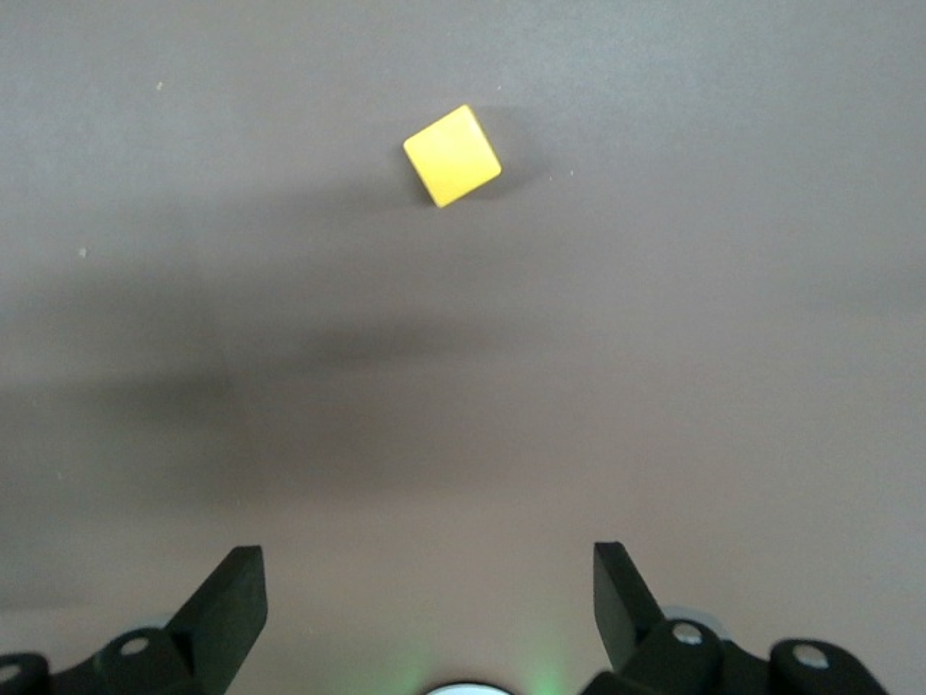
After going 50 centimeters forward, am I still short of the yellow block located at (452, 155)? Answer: no
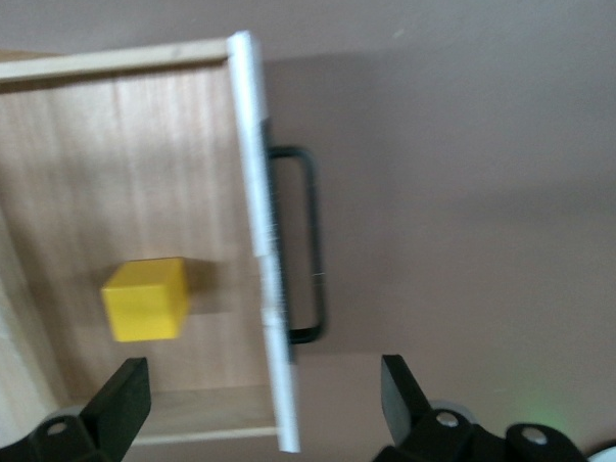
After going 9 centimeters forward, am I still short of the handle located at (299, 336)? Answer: yes
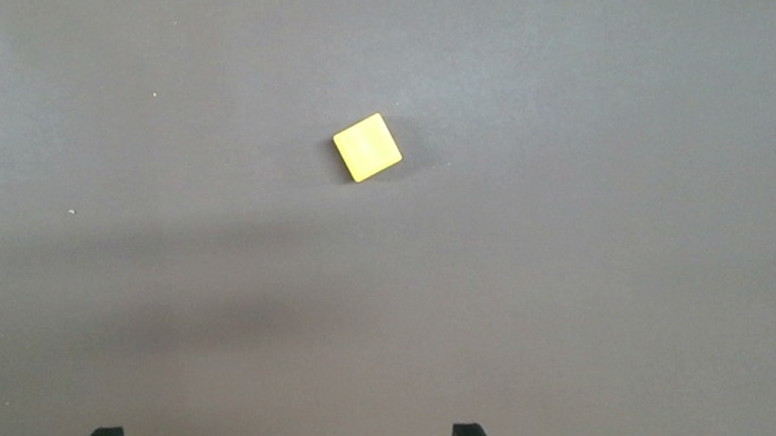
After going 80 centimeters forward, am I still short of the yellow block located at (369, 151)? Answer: no
